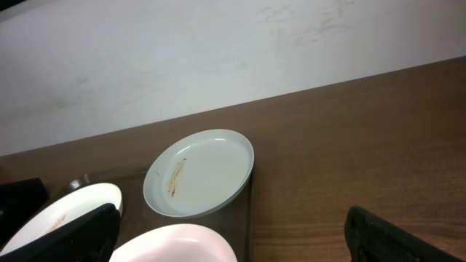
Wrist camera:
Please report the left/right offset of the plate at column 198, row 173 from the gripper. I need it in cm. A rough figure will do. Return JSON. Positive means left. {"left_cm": 6}
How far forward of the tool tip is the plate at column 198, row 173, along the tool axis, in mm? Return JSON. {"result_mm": 262}
